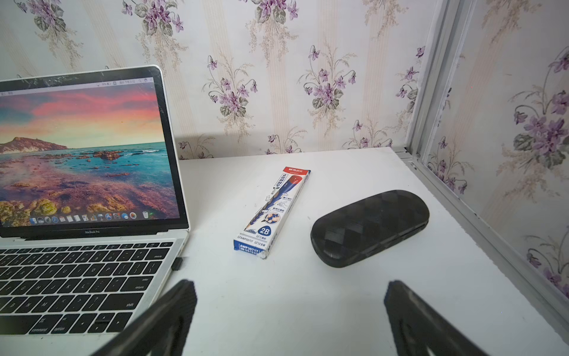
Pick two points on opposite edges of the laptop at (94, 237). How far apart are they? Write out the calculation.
Actual span: about 27.3 cm
Endpoints: (94, 71), (94, 334)
Span in the image = 334 - 71 = 263 px
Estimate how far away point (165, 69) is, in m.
0.43
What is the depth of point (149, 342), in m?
0.07
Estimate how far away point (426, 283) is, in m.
0.21
